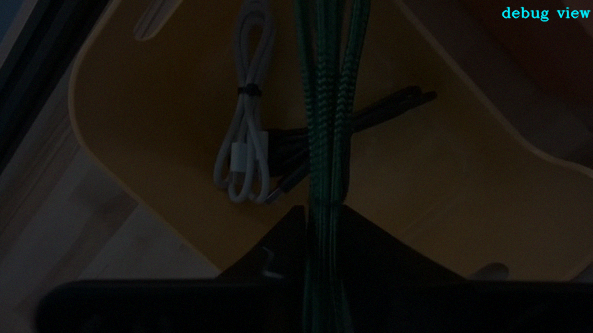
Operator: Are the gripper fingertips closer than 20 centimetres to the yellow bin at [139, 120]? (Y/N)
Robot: Y
